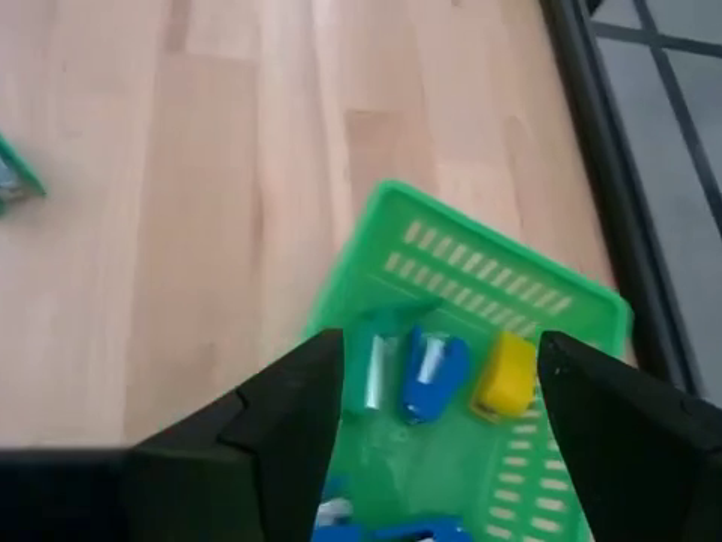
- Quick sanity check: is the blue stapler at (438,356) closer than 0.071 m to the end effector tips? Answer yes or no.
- no
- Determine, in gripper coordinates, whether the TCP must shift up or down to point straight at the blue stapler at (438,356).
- down
